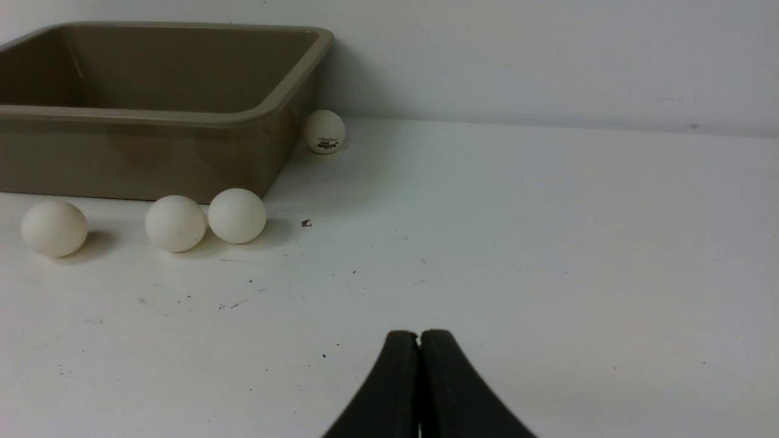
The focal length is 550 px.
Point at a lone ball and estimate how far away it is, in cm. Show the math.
Pixel: (54, 228)
Endpoints: (41, 254), (67, 202)
Span in the image = √((67 - 41)² + (254 - 202)²) = 58 px
True span ≈ 3.9 cm
Depth = focal length · true span / span in the image = 550 · 3.9 / 58 = 37.0 cm
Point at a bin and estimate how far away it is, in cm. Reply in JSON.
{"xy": [153, 159], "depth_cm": 42.0}
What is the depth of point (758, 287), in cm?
36.3
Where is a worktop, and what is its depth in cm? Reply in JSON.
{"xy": [548, 256], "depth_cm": 39.2}
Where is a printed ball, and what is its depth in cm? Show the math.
Pixel: (325, 132)
Endpoints: (324, 110), (324, 154)
Span in the image = 154 - 110 = 44 px
True span ≈ 4.1 cm
Depth = focal length · true span / span in the image = 550 · 4.1 / 44 = 51.2 cm
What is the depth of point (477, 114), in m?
0.589
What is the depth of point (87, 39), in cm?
57.0
